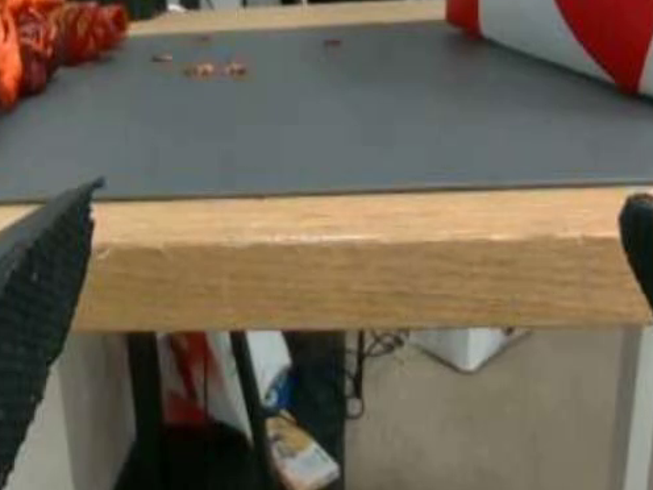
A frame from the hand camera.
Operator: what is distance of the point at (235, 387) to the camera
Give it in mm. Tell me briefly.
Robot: Around 1295 mm.
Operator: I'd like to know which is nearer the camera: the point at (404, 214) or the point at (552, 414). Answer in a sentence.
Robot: The point at (404, 214) is closer to the camera.
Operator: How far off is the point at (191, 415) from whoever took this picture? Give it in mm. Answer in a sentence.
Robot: I'd say 1342 mm.
